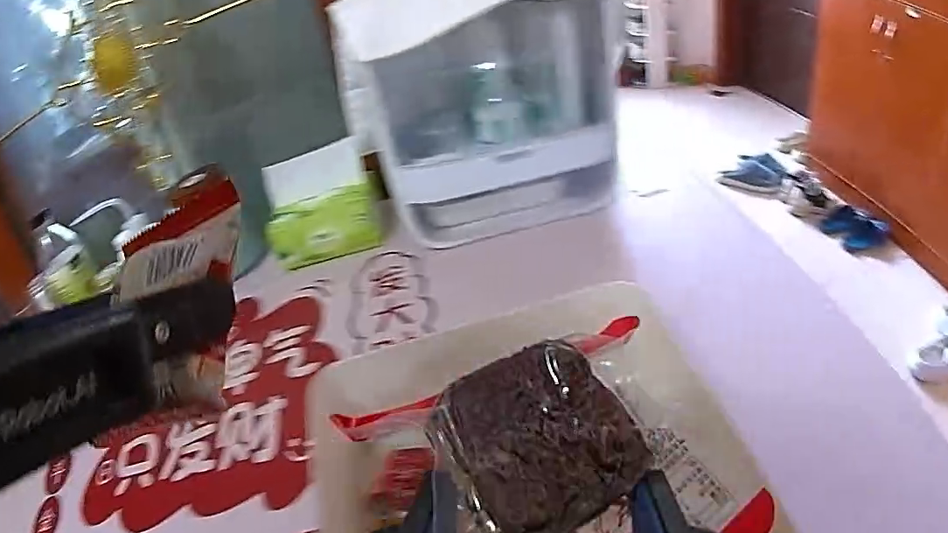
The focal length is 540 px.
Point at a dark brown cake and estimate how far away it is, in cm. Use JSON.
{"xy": [548, 446], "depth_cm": 11.9}
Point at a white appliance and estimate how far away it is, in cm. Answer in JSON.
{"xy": [476, 67], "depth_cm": 46.5}
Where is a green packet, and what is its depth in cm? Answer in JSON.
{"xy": [330, 225], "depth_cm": 56.7}
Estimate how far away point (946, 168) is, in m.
1.291
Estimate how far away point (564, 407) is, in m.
0.127
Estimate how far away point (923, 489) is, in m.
0.319
